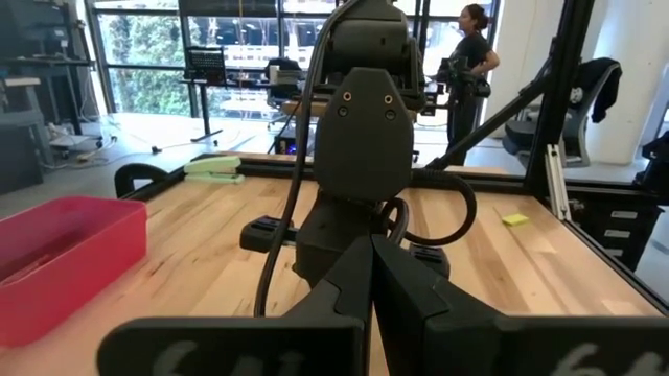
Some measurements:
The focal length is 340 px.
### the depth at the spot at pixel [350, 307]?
Around 61 millimetres.

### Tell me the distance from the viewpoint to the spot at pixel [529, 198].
Depth: 662 millimetres.

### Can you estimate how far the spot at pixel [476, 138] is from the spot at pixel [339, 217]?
About 517 millimetres.

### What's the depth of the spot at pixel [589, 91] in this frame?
About 2118 millimetres.

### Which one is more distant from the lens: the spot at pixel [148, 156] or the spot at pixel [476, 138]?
the spot at pixel [148, 156]

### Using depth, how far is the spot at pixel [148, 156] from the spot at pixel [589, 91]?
It comes to 3821 millimetres.

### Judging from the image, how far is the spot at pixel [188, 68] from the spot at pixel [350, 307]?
About 4341 millimetres apart.

